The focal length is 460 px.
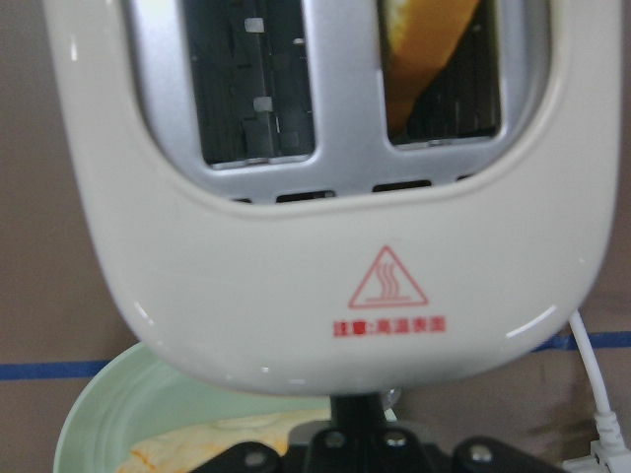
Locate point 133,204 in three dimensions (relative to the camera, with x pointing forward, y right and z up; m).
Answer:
(0.098, -0.039, 0.007)

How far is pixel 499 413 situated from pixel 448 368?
0.656 ft

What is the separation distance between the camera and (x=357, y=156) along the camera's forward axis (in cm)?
10.1

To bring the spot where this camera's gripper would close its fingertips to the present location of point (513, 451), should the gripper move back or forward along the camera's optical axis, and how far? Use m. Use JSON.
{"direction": "back", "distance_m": 0.054}

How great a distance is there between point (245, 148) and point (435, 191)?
0.058 m

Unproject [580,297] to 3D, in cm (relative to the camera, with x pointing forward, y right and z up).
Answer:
(10.6, 6.1, -1.4)

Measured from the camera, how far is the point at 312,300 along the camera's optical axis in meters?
0.101

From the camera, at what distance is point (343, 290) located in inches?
3.96

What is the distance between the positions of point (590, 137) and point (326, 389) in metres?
0.081

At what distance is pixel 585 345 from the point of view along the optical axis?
264 mm

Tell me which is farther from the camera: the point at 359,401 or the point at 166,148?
the point at 359,401

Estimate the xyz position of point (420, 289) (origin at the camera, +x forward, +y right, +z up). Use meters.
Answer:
(0.101, 0.023, -0.012)

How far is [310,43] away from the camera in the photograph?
9.9 centimetres

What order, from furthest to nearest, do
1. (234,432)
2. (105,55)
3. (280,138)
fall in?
1. (234,432)
2. (280,138)
3. (105,55)

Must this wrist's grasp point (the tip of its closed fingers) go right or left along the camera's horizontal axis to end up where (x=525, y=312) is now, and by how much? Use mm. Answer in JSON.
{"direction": "right", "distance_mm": 35}

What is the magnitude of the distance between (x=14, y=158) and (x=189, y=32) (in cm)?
20.3

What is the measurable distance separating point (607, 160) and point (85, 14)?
115 millimetres

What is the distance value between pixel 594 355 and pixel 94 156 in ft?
0.923

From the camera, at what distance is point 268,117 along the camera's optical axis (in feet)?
0.433

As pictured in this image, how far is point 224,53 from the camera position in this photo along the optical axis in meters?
0.127

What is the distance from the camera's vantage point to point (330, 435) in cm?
11.5

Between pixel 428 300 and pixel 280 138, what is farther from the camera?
pixel 280 138

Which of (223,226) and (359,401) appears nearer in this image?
(223,226)

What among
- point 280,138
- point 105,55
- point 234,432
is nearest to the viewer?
point 105,55

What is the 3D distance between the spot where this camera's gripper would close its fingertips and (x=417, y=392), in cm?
12.6

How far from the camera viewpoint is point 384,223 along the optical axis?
0.326 feet

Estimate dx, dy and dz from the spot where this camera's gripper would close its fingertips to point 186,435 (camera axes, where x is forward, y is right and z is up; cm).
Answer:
(8.4, -8.1, -4.8)
